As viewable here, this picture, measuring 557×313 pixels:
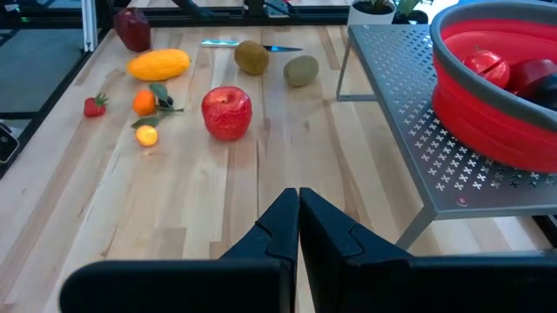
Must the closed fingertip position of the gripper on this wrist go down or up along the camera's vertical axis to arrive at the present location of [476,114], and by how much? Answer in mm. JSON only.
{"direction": "up", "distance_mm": 50}

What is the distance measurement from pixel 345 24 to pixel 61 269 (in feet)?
2.43

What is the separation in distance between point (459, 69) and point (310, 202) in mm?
183

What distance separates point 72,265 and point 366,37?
46.8cm

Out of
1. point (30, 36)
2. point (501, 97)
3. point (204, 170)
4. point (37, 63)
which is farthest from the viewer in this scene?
point (30, 36)

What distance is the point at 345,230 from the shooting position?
0.07m

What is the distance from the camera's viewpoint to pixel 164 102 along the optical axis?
486 millimetres

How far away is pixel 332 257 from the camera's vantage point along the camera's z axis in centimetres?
6.4

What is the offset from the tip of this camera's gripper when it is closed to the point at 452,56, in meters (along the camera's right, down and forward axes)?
(0.121, -0.092, 0.100)

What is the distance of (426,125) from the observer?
0.28 m

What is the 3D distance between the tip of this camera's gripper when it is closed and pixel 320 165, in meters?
0.31

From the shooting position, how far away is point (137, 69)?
1.715 feet

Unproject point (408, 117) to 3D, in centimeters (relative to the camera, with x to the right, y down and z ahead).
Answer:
(13.4, -3.9, 28.6)

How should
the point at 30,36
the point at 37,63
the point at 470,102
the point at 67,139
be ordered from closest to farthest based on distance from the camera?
the point at 470,102
the point at 67,139
the point at 37,63
the point at 30,36

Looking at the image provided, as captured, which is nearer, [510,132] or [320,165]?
[510,132]

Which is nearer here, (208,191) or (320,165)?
(208,191)

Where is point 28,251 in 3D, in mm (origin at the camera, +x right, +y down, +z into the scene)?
(-291, 113, 328)

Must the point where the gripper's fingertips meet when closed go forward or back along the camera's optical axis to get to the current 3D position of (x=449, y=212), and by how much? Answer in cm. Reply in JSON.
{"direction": "forward", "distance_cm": 10.8}

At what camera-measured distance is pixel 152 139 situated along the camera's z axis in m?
0.43

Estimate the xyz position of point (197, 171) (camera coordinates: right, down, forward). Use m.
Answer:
(-0.114, 0.023, 0.408)

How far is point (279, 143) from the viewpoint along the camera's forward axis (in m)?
0.45

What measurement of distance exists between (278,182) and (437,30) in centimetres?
25.4

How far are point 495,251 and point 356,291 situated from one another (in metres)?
0.39

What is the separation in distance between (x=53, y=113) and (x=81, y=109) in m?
0.05

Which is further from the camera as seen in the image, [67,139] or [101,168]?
[67,139]

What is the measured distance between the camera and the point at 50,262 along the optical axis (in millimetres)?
320

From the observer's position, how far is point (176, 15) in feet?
2.30
